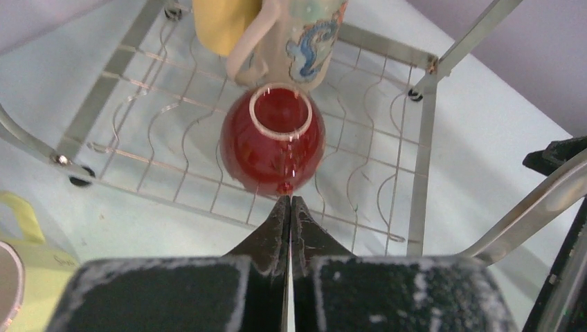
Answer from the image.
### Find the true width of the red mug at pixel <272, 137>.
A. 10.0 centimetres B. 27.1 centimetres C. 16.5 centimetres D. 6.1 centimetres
A

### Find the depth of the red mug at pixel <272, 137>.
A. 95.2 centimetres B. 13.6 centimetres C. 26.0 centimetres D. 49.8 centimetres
C

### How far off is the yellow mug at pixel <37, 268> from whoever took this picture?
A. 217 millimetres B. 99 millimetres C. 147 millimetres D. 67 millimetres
A

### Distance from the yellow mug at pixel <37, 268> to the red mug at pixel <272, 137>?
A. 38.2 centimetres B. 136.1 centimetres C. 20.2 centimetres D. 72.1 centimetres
C

